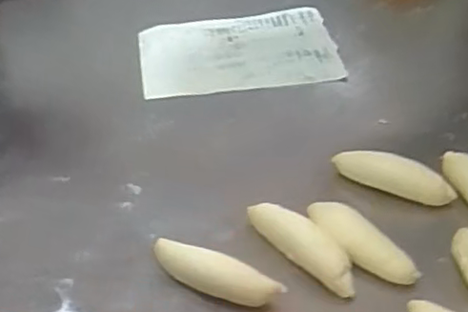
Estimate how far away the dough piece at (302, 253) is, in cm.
54.4
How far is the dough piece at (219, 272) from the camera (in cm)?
52.4
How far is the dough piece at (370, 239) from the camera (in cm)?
53.8
